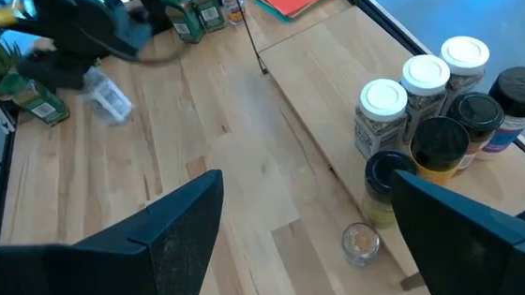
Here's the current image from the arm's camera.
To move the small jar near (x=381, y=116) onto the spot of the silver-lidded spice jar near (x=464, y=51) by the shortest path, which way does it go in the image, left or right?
right
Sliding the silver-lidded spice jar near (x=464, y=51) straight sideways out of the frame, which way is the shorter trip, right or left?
right
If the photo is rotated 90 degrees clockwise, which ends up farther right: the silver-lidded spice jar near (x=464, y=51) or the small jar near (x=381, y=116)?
the silver-lidded spice jar
